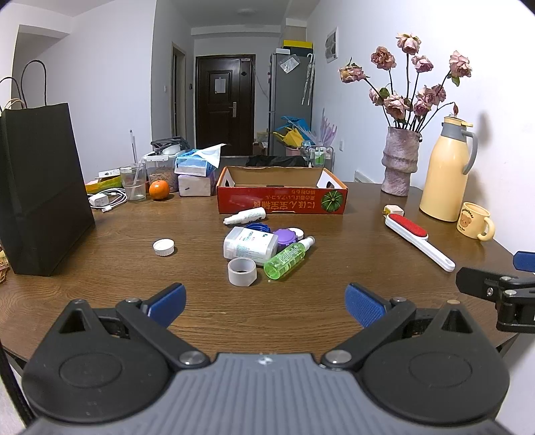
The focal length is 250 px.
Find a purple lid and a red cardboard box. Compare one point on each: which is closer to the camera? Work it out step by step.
Purple lid: pixel (287, 236), depth ≈ 48.3 cm
Red cardboard box: pixel (311, 191), depth ≈ 61.2 cm
Comparison: 48.3 < 61.2
Answer: purple lid
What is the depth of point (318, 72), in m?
2.672
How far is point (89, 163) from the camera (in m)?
2.625
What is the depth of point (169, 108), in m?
3.206
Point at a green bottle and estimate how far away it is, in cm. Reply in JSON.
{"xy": [287, 259], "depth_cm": 40.7}
